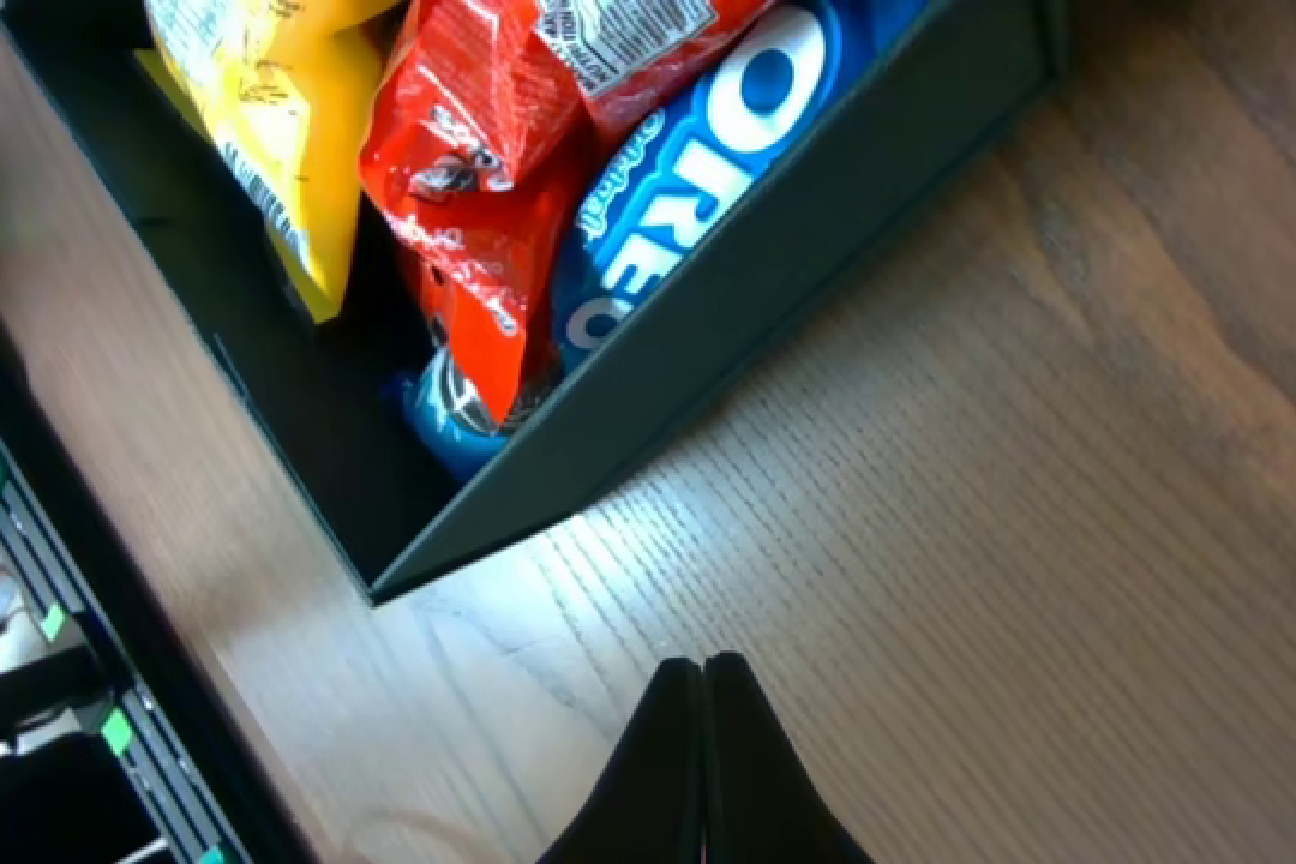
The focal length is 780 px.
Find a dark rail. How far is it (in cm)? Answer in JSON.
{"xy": [75, 694], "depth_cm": 36.4}
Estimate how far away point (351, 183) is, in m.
0.192
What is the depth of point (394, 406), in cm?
21.9
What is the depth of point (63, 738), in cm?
38.0
